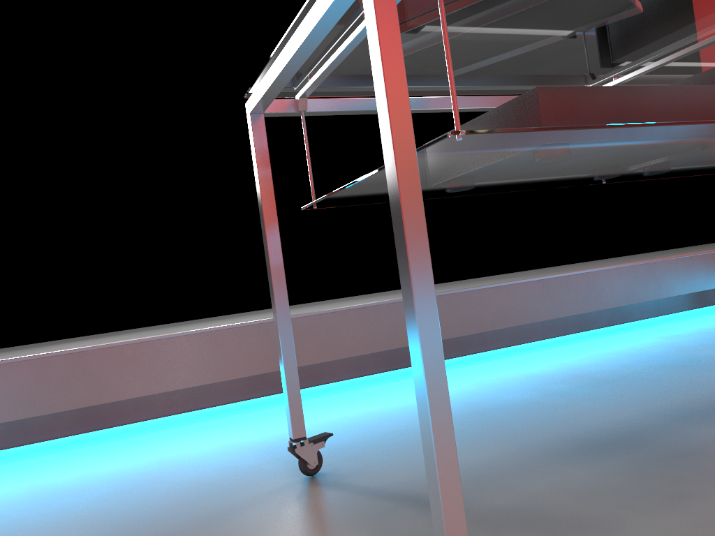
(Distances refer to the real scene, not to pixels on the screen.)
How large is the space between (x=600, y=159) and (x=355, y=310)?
3.41ft

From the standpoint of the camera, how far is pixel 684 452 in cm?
97

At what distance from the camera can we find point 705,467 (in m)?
0.90

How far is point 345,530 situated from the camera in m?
0.85

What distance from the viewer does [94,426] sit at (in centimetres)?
178

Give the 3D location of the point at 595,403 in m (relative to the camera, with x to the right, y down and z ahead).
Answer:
(0.52, 0.29, 1.34)

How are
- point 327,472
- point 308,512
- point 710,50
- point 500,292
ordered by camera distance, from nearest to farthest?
point 308,512 < point 327,472 < point 710,50 < point 500,292

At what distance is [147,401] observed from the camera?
6.02 feet

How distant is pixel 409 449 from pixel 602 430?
36cm

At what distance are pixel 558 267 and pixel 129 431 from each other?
2.07 meters

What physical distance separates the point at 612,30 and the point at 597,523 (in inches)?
29.6

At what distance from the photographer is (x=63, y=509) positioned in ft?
3.63

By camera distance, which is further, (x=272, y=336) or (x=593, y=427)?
(x=272, y=336)

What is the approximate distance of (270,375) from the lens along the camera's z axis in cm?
198

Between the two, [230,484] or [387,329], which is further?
[387,329]

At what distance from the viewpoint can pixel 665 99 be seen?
95 cm

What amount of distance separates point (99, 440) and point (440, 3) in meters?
1.45

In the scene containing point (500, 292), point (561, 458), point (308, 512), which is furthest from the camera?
point (500, 292)

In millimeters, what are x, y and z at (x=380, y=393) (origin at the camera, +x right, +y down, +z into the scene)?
(65, 358, 1771)

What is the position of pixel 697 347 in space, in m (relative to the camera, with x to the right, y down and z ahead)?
(1.00, 0.23, 1.83)

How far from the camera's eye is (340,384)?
6.59 feet

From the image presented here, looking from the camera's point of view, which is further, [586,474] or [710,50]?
[710,50]

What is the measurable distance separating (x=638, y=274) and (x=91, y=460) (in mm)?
1946
